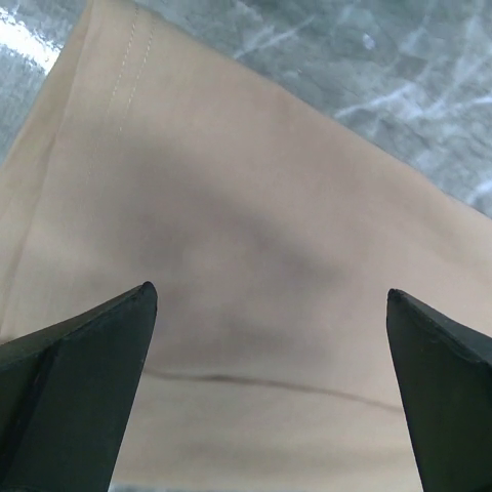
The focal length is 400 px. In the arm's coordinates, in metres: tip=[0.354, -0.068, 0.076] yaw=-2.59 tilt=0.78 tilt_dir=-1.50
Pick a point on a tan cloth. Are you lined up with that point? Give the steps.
Tan cloth: pixel (165, 166)
Spot straight below the gripper: (222, 257)
Offset right in the picture ≈ -0.026 m
Offset up in the picture ≈ 0.046 m
Picture right, in the arm's axes = (cos(yaw), sin(yaw)) = (cos(-2.59), sin(-2.59)) = (-0.852, -0.524)
Picture up, in the arm's axes = (-sin(yaw), cos(yaw)) = (0.524, -0.852)
Move = offset right × picture right + offset up × picture up = -0.026 × (-0.852, -0.524) + 0.046 × (0.524, -0.852) = (0.046, -0.026) m
Target = tip + move = (0.354, -0.068) + (0.046, -0.026) = (0.400, -0.094) m
Length of the move = √(0.046² + (-0.026)²) = 0.053 m
Lined up (within 0.02 m)? 0.053 ≥ 0.02, so no
